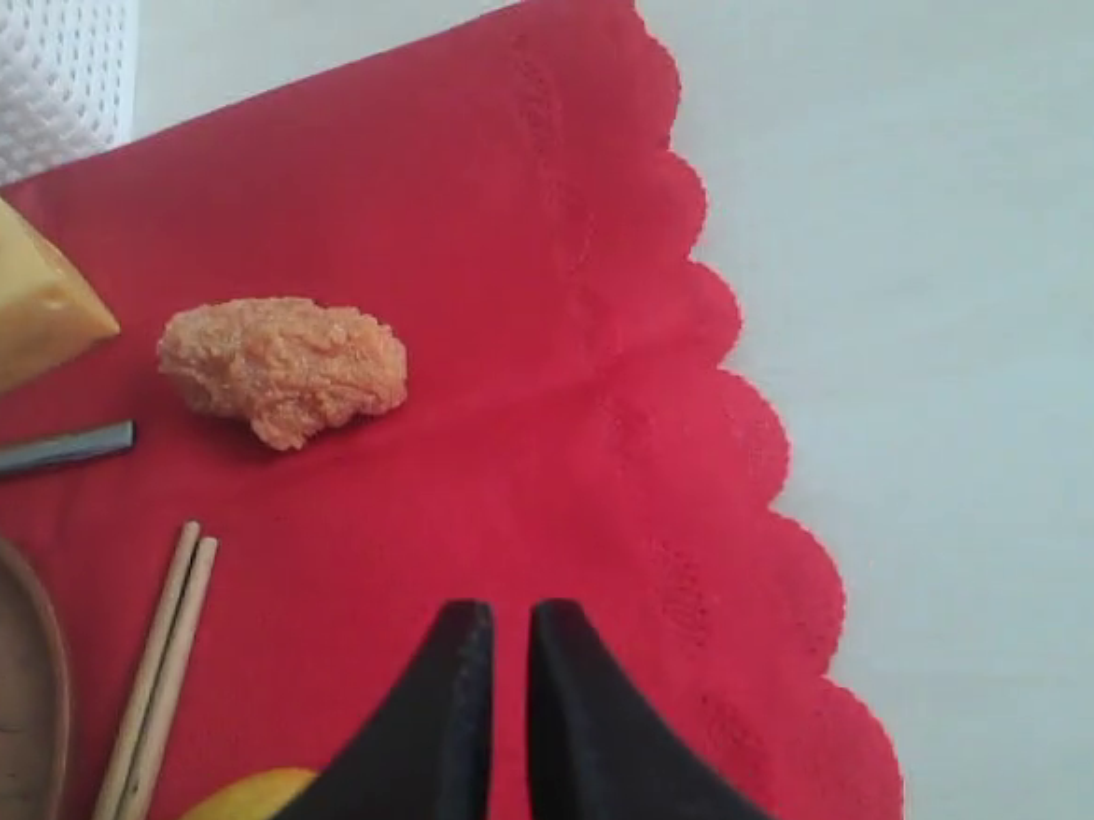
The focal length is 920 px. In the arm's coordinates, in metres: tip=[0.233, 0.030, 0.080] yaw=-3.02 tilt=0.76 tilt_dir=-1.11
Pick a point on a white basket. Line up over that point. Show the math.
White basket: at (21, 83)
Where the gripper would land: (517, 672)
Error right in the picture ≈ -0.179 m
Error up in the picture ≈ 0.186 m
Picture right, in the arm's axes = (cos(yaw), sin(yaw)) = (cos(-3.02), sin(-3.02)) = (-0.993, -0.121)
Picture up, in the arm's axes = (-sin(yaw), cos(yaw)) = (0.121, -0.993)
Move = error right · picture right + error up · picture up = -0.179 · (-0.993, -0.121) + 0.186 · (0.121, -0.993) = (0.200, -0.163) m
Target = tip + move = (0.233, 0.030) + (0.200, -0.163) = (0.433, -0.133) m
Length of the move = √(0.200² + (-0.163)²) = 0.258 m
Lined up before the move (within 0.02 m)? 0.258 ≥ 0.02, so no
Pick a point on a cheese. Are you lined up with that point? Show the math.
Cheese: at (6, 309)
Where the gripper would land: (517, 672)
Error right in the picture ≈ -0.175 m
Error up in the picture ≈ 0.111 m
Picture right, in the arm's axes = (cos(yaw), sin(yaw)) = (cos(-3.02), sin(-3.02)) = (-0.993, -0.121)
Picture up, in the arm's axes = (-sin(yaw), cos(yaw)) = (0.121, -0.993)
Move = error right · picture right + error up · picture up = -0.175 · (-0.993, -0.121) + 0.111 · (0.121, -0.993) = (0.187, -0.089) m
Target = tip + move = (0.233, 0.030) + (0.187, -0.089) = (0.420, -0.059) m
Length of the move = √(0.187² + (-0.089)²) = 0.207 m
Lined up (within 0.02 m)? 0.207 ≥ 0.02, so no
